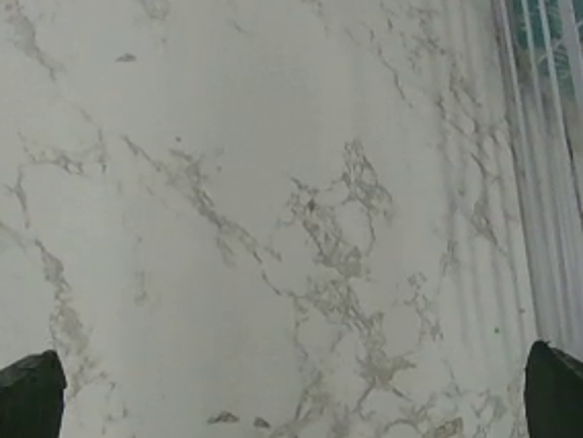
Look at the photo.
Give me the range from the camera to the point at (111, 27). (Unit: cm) 51.0 centimeters or so.
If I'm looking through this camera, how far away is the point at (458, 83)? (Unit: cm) Roughly 54.9 centimeters.
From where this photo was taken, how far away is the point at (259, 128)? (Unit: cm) Approximately 50.4 centimeters.
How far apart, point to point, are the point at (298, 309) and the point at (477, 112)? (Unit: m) It comes to 0.190 meters.
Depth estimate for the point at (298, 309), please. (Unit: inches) 18.3 inches.
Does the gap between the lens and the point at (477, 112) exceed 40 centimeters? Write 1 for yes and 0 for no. 1
